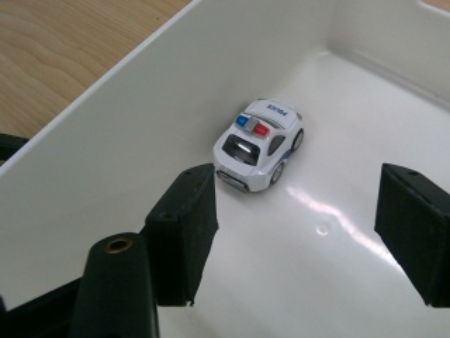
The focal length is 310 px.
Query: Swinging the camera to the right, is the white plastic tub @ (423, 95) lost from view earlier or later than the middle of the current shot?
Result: later
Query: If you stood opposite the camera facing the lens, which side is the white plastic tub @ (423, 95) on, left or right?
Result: left
